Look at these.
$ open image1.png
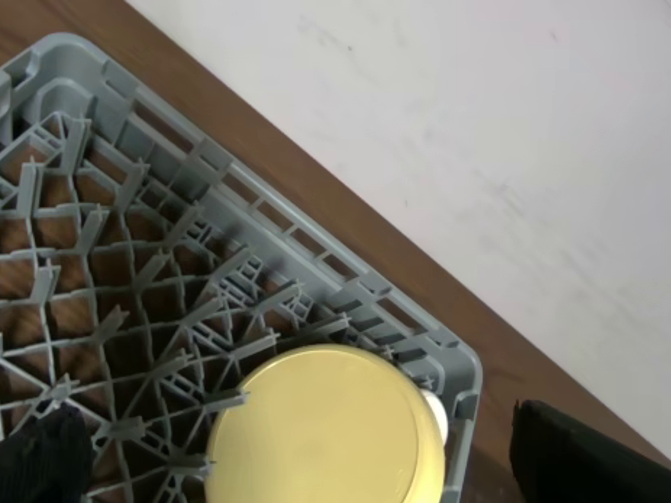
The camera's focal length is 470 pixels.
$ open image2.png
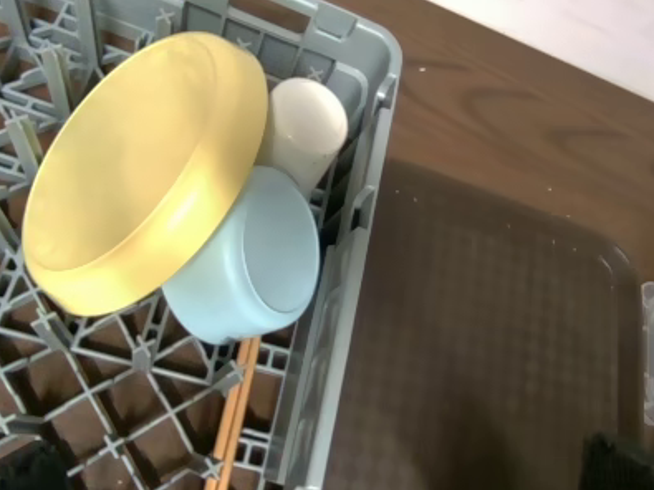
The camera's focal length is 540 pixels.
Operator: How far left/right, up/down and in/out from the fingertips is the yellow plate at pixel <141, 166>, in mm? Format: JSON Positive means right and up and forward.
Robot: {"right_mm": -89, "up_mm": 1, "forward_mm": 200}
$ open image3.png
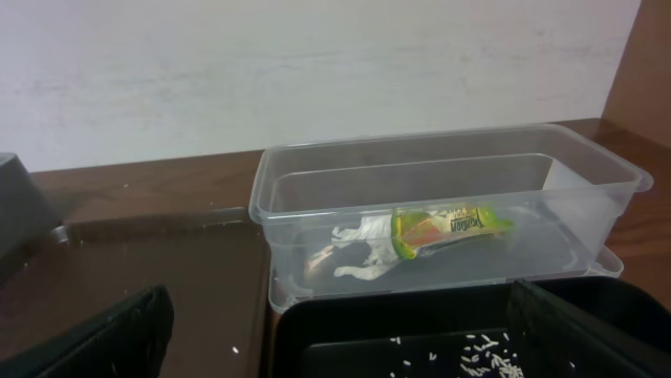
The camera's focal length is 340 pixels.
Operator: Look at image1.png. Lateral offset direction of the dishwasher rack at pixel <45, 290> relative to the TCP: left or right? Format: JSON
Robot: {"value": "left"}
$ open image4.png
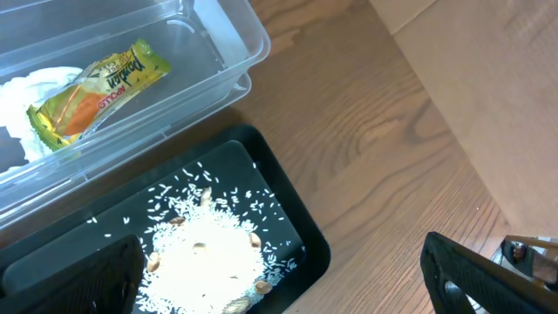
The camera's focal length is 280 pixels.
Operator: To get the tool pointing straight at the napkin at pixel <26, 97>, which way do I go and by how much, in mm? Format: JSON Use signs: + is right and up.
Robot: {"right_mm": -215, "up_mm": 17}
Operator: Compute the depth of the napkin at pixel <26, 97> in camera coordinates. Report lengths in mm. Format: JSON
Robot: {"value_mm": 240}
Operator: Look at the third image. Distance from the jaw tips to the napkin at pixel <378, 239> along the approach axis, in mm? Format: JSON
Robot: {"value_mm": 162}
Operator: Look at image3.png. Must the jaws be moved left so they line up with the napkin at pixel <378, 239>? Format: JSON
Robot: {"value": false}
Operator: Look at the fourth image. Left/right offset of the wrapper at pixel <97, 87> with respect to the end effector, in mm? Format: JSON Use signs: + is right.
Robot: {"right_mm": -169}
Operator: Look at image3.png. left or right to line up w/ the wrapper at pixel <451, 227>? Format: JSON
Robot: {"value": "right"}
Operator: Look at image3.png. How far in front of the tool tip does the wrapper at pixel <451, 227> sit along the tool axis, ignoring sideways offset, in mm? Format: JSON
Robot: {"value_mm": 163}
